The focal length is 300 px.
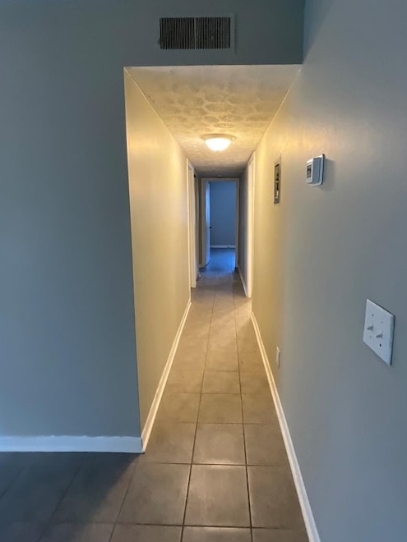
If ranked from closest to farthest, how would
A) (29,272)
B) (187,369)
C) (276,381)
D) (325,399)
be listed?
(325,399), (29,272), (276,381), (187,369)

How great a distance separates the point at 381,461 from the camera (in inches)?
29.2

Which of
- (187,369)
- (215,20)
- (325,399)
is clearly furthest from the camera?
(187,369)

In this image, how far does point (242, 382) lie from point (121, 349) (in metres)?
1.13

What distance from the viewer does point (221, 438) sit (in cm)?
191

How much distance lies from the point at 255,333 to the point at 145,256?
185 cm

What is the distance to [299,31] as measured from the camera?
1348mm

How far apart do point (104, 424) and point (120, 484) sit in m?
0.32

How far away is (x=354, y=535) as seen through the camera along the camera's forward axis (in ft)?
3.00

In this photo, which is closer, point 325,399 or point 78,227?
point 325,399

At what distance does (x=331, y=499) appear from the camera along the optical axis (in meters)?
1.10

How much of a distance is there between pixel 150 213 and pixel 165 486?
60.8 inches

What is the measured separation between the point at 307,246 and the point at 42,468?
6.09 feet

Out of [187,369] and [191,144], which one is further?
[191,144]

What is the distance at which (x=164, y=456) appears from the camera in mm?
1817

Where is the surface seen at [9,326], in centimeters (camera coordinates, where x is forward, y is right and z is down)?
(177, -108, 30)

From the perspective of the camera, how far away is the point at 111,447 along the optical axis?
6.14 ft

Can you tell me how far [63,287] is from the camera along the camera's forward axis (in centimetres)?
170

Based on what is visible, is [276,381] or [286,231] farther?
[276,381]

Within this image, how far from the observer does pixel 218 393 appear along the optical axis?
2326mm

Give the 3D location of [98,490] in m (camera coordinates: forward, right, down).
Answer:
(1.63, -0.52, 1.09)

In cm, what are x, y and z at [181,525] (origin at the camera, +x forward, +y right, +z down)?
(143, -9, 112)

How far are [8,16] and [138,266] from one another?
139 cm
